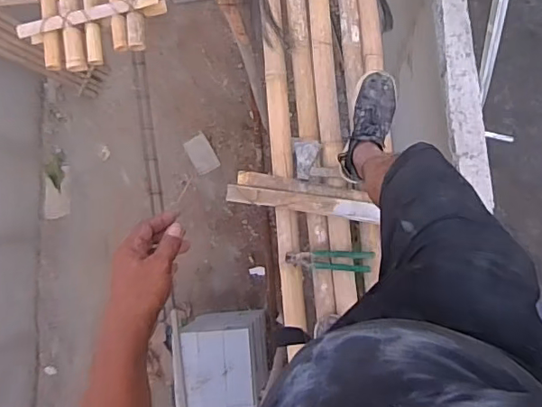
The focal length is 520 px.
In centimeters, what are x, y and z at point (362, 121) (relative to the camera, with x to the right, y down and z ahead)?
(22.5, -20.2, 124.8)

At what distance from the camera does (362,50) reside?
1.490 meters

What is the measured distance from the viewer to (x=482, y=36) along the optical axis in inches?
60.83

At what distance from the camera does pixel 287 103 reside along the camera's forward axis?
1.507m

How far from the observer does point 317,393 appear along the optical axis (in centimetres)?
40.5

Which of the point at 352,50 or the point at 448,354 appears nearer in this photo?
the point at 448,354

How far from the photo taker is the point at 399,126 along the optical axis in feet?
7.885

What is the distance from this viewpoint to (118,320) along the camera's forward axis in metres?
0.538

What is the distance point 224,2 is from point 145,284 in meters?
1.425

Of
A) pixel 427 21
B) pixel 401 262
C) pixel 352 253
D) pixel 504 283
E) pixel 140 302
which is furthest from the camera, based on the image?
pixel 427 21

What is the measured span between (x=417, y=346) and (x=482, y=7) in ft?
4.674

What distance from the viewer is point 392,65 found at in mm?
2439

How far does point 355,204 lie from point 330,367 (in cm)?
104.2

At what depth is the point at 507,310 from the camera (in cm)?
60.9

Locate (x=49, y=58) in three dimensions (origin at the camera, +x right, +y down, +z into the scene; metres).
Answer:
(-0.668, -0.445, 1.626)

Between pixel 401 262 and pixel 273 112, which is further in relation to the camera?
pixel 273 112

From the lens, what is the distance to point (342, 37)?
59.58 inches

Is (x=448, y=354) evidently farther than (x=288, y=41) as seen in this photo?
No

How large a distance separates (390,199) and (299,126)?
2.390ft

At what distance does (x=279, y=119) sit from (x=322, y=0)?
39.2cm

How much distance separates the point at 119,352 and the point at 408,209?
450 millimetres

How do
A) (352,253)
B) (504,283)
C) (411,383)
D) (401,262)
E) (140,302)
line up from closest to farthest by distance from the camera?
(411,383) < (140,302) < (504,283) < (401,262) < (352,253)

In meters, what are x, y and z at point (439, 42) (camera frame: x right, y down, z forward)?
(0.548, -0.521, 1.608)
